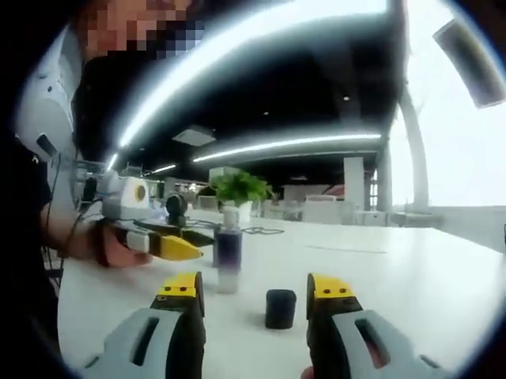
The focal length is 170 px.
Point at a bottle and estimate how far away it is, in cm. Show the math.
Position in the image: (229, 236)
Edge pixels: (216, 249), (241, 250)
Apparent size = √((241 − 216)² + (250 − 249)²) = 25 px
Real size ≈ 3.1 cm
Distance = focal length × real size ÷ apparent size = 170 × 3.1 ÷ 25 = 21.1 cm
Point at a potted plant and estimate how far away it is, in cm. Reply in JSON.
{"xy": [239, 189], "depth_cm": 95.8}
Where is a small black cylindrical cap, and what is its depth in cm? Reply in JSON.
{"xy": [281, 300], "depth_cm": 13.6}
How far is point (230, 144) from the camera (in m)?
4.691
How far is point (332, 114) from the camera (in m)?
2.985
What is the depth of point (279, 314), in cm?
13.1
